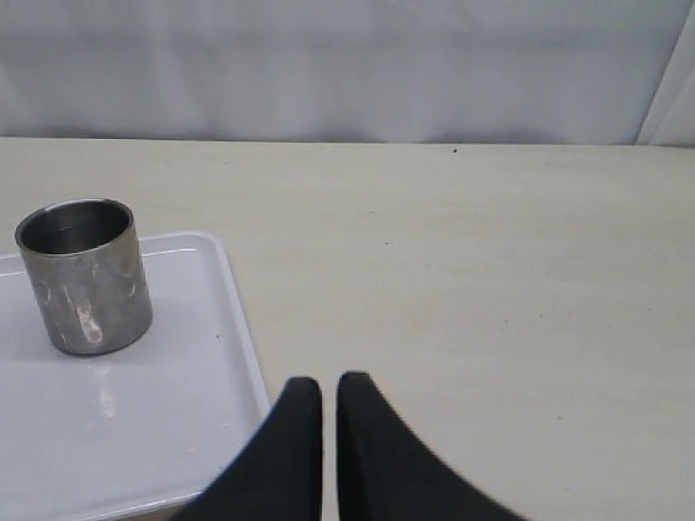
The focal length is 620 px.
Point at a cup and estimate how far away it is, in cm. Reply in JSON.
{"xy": [75, 272], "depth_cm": 37.7}
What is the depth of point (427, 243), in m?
0.530
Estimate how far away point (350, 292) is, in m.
0.473
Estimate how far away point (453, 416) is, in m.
0.369
